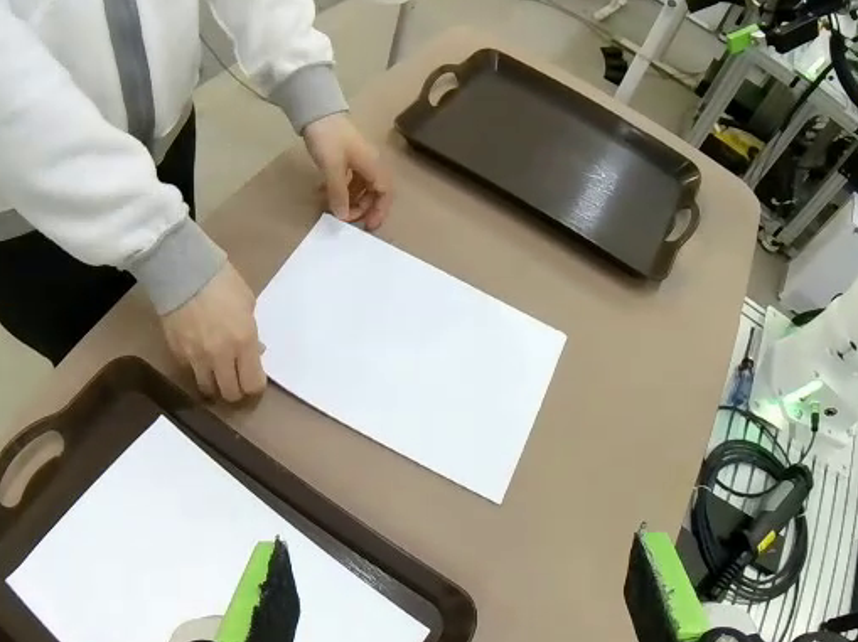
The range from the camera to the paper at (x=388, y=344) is 0.599 m.
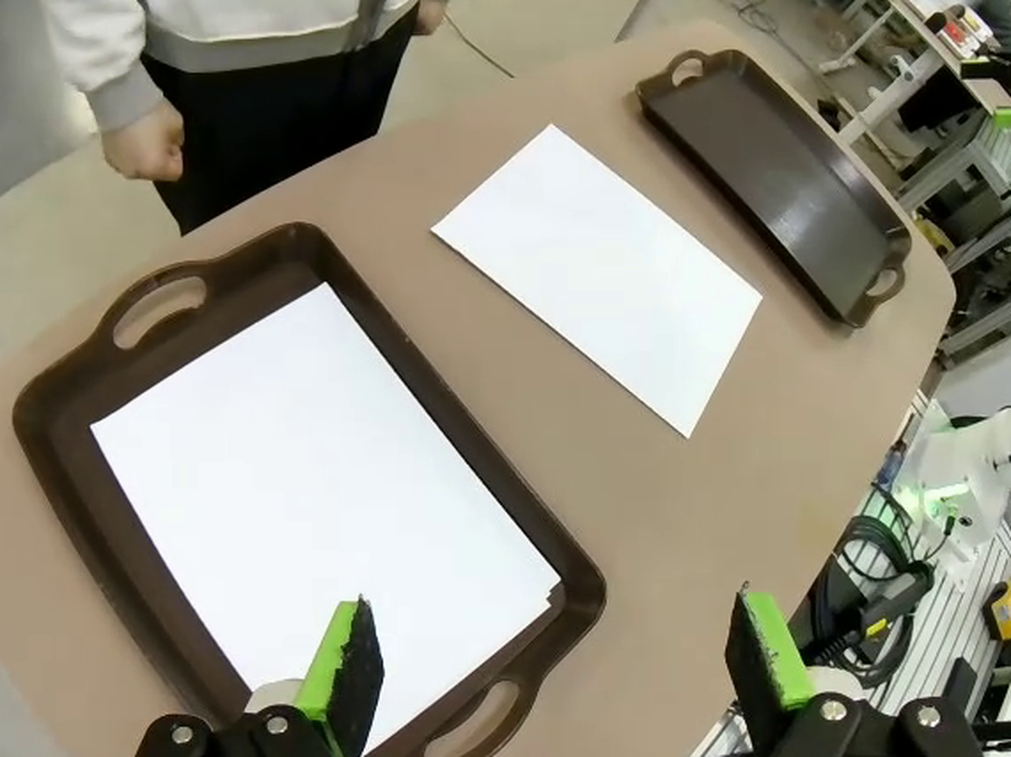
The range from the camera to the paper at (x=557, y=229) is 0.595 m.
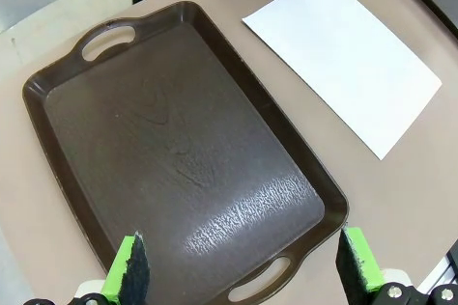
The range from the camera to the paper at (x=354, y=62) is 0.528 m.
